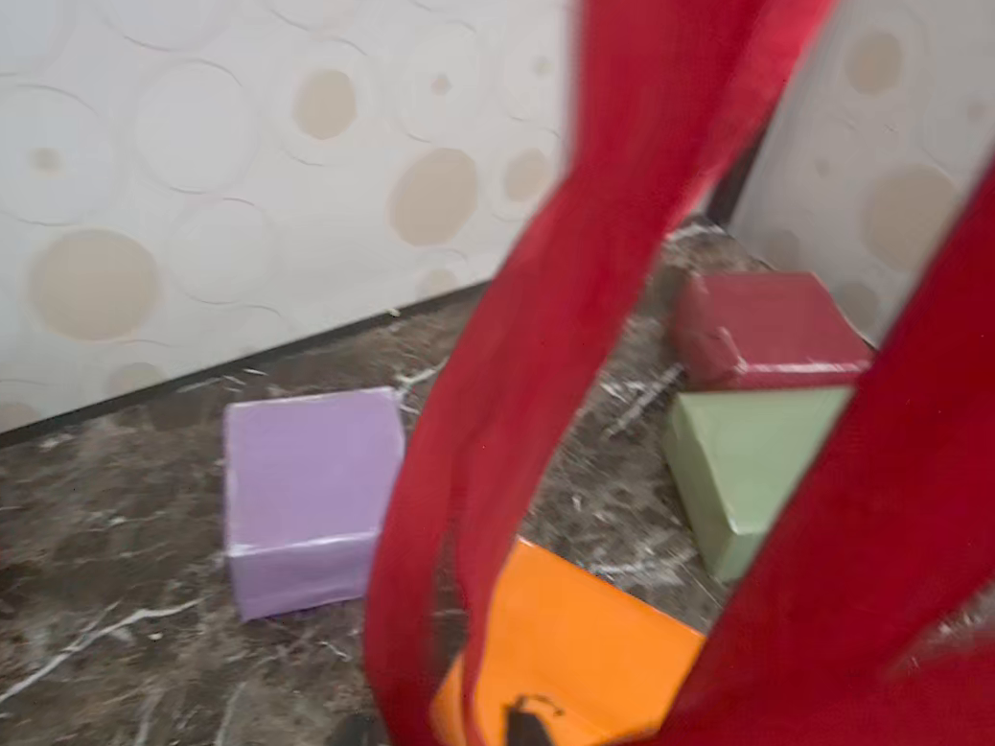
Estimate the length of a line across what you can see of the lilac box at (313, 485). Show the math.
Actual size ≈ 14.7 cm
Edges: (304, 396), (326, 603)
Apparent size = √((326 − 304)² + (603 − 396)²) = 208 px
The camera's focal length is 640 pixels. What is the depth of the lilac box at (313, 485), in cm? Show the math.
Depth = focal length × actual size ÷ apparent size = 640 × 14.7 ÷ 208 = 45.2 cm
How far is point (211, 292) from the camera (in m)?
0.62
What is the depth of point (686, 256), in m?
0.79
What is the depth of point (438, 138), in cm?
63.4
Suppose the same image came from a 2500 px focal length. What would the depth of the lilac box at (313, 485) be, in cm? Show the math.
Depth = focal length × actual size ÷ apparent size = 2500 × 14.7 ÷ 208 = 176.7 cm
